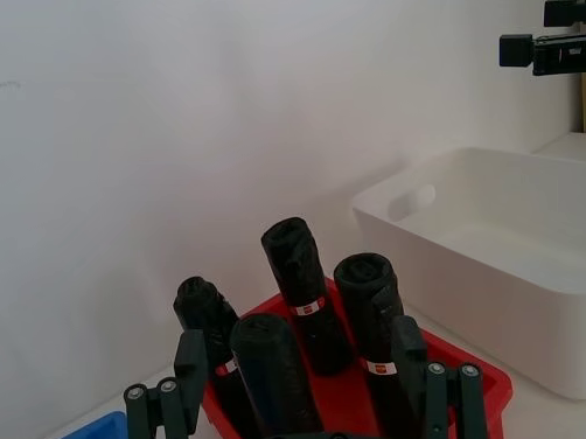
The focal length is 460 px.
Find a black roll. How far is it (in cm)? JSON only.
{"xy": [290, 245], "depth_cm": 39.2}
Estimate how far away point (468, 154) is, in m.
0.593
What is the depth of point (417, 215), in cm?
59.9
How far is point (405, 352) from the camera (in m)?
0.162
